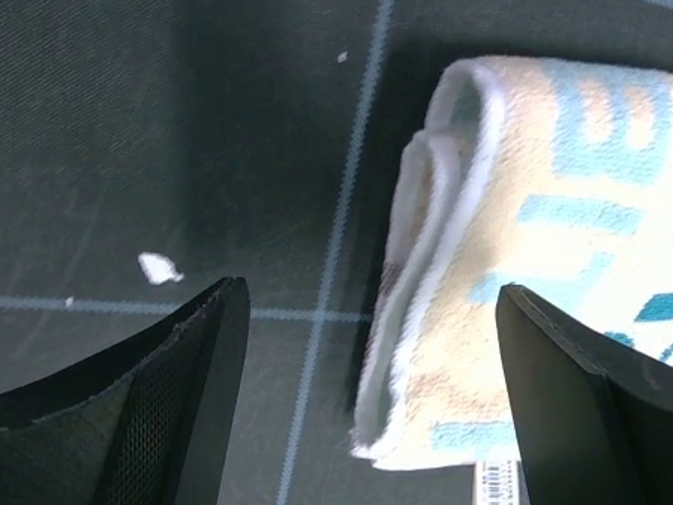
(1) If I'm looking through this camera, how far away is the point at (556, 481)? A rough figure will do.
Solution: Approximately 10 cm.
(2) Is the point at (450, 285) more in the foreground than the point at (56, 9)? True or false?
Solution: false
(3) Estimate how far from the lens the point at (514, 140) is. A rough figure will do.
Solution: Maybe 13 cm.
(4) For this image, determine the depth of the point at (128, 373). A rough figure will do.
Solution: Close to 9 cm.
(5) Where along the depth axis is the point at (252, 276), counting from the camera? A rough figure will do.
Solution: Estimated at 17 cm.
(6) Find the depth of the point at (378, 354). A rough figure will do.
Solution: About 17 cm from the camera.
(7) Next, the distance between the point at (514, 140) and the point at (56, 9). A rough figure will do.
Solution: About 10 cm, straight-line.
